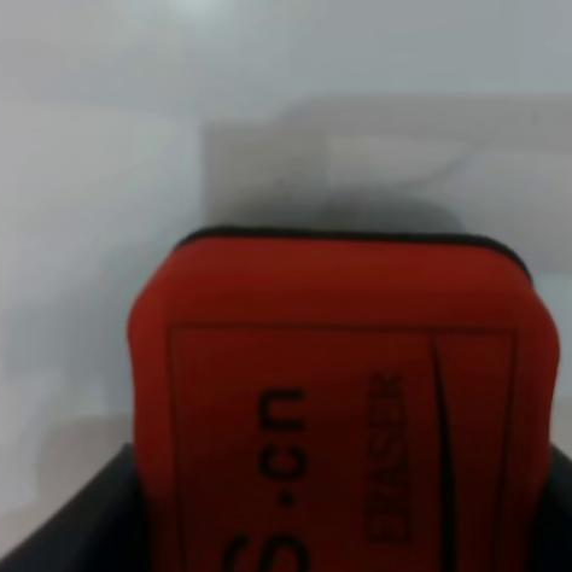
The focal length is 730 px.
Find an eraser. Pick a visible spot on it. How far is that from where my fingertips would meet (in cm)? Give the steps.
Where the fingertips would meet: pixel (329, 474), depth ~ 12.0 cm
Eraser: pixel (343, 398), depth ~ 10.2 cm
Ahead = object depth - fingertip depth = 10.2 - 12.0 = -1.8 cm
Right of the fingertips ~ 0.2 cm
Down from the fingertips ~ -1.5 cm
Distance = sqrt(ahead**2 + right**2 + down**2) = sqrt((-1.8)**2 + 0.2**2 + (-1.5)**2) = 2.4 cm
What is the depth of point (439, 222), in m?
0.143
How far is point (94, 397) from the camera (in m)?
0.145
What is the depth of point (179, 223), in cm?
13.8
